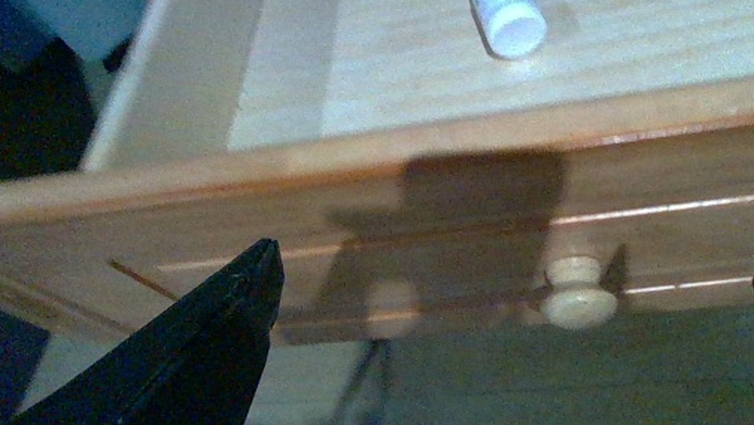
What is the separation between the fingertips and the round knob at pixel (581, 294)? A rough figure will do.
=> 96 mm
